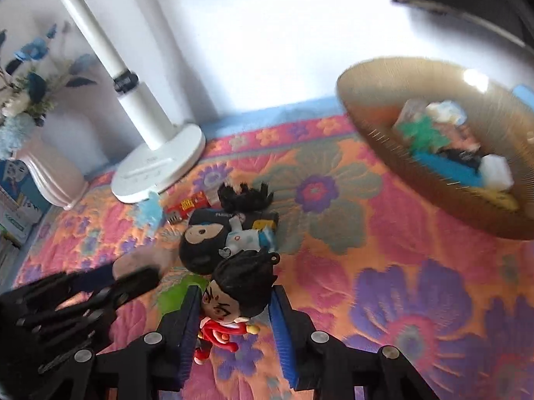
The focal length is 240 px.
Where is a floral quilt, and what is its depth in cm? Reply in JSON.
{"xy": [379, 267], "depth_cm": 13.7}
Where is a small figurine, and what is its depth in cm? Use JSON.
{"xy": [237, 295], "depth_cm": 10.7}
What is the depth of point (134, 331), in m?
0.17
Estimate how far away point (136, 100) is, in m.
0.27
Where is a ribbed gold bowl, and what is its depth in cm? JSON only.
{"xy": [375, 89], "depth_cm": 19.5}
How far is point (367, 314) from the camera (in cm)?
12.3
